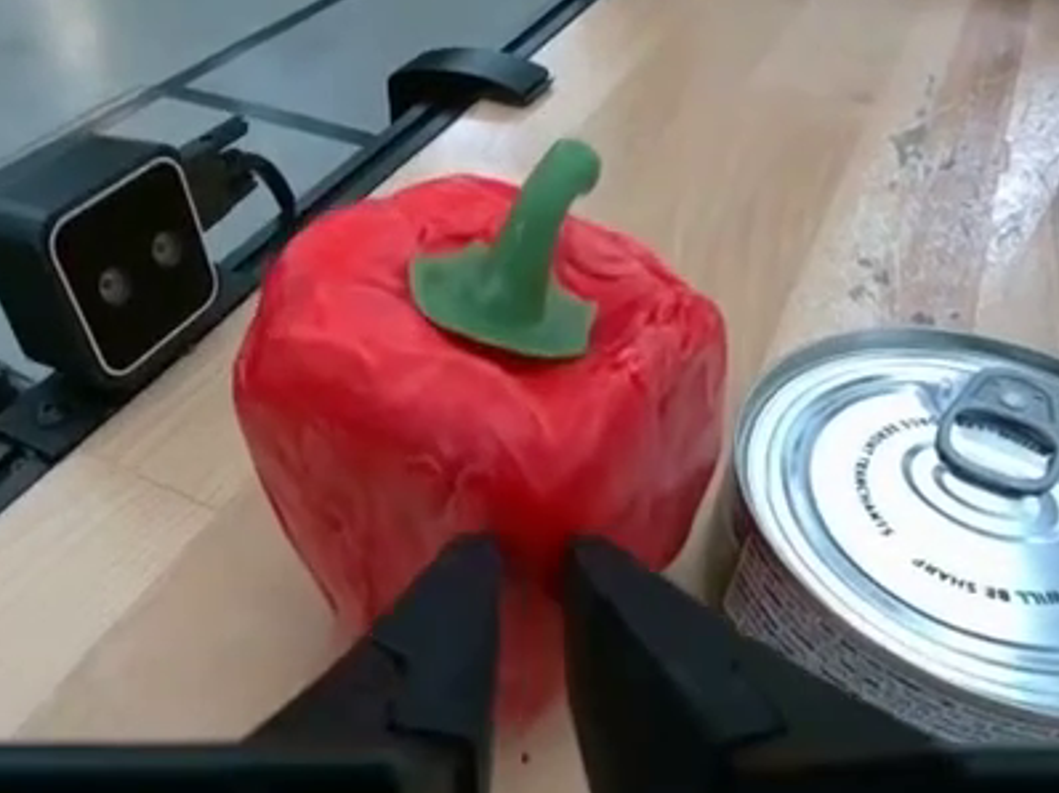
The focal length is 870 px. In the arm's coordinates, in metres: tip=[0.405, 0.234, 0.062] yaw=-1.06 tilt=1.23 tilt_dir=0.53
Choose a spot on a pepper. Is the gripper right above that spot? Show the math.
Pepper: at (411, 413)
Going straight down, the gripper lands at: (523, 564)
Gap right in the picture ≈ -0.013 m
Gap up in the picture ≈ 0.004 m
Picture right, in the arm's axes = (cos(yaw), sin(yaw)) = (cos(-1.06), sin(-1.06)) = (0.489, -0.872)
Picture up, in the arm's axes = (-sin(yaw), cos(yaw)) = (0.872, 0.489)
Move = gap right × picture right + gap up × picture up = -0.013 × (0.489, -0.872) + 0.004 × (0.872, 0.489) = (-0.003, 0.013) m
New position = tip + move = (0.405, 0.234) + (-0.003, 0.013) = (0.402, 0.247) m
Distance to move = √((-0.003)² + 0.013²) = 0.013 m
Lined up (within 0.02 m)? 0.013 < 0.02, so yes
